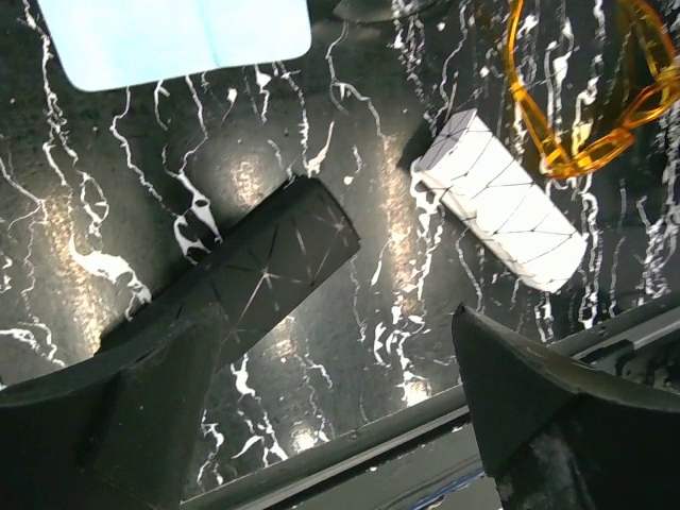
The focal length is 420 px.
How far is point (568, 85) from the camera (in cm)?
34.5
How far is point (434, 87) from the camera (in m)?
0.294
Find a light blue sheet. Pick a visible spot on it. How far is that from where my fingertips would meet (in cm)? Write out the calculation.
Where the fingertips would meet: pixel (336, 312), depth ≈ 14.9 cm
Light blue sheet: pixel (114, 43), depth ≈ 21.2 cm
Forward = object depth - fingertip depth = 21.2 - 14.9 = 6.3 cm
Right of the fingertips ≈ -11.6 cm
Down from the fingertips ≈ -13.1 cm
Total distance = sqrt(forward^2 + right^2 + down^2) = sqrt(6.3^2 + (-11.6)^2 + (-13.1)^2) = 18.6 cm
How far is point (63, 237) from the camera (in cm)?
22.2
